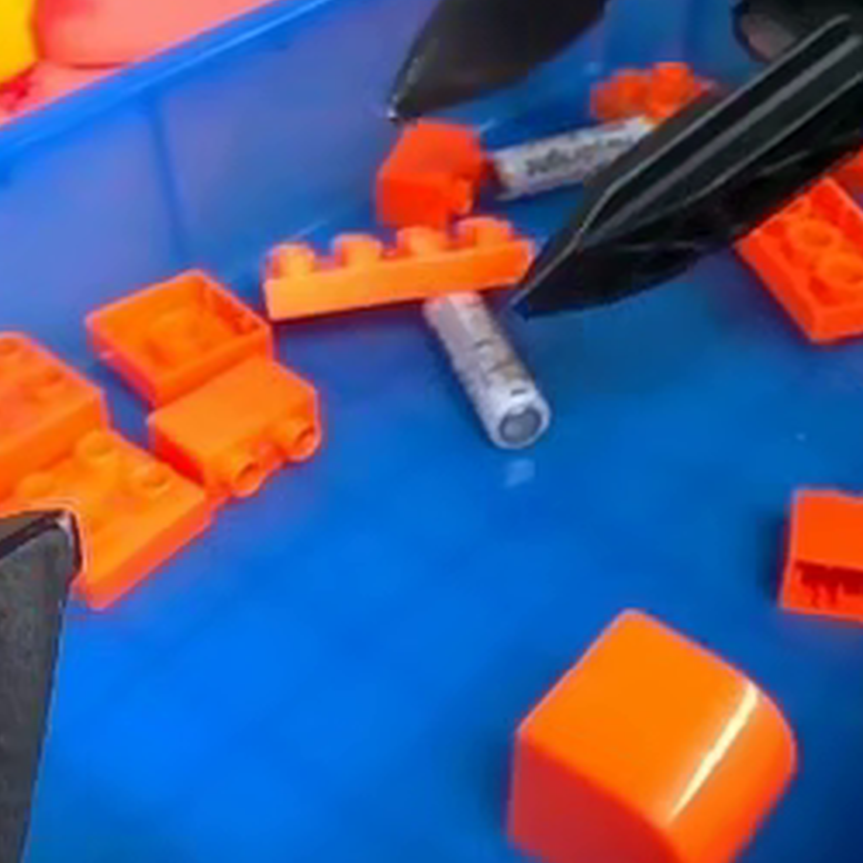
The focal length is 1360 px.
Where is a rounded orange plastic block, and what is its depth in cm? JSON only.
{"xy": [650, 768], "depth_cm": 19.5}
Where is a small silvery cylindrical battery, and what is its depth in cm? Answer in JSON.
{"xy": [498, 381], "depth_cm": 28.4}
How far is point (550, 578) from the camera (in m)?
0.261
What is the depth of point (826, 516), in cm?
25.4
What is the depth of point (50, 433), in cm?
26.9
